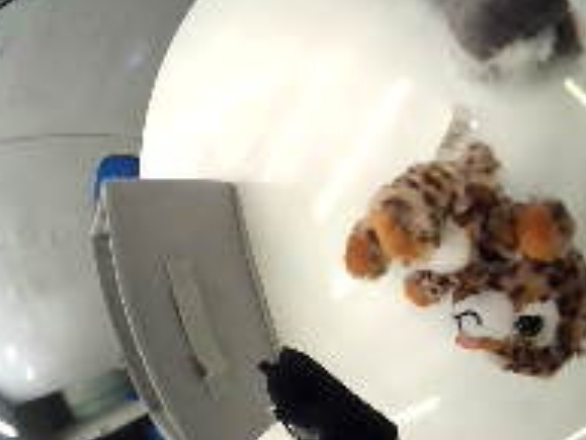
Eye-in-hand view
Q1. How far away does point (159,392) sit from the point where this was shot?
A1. 6.1 inches

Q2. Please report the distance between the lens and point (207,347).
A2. 8.1 inches

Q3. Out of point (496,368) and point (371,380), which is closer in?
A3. point (496,368)

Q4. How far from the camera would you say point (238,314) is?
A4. 9.7 inches

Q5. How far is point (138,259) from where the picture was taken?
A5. 7.3 inches

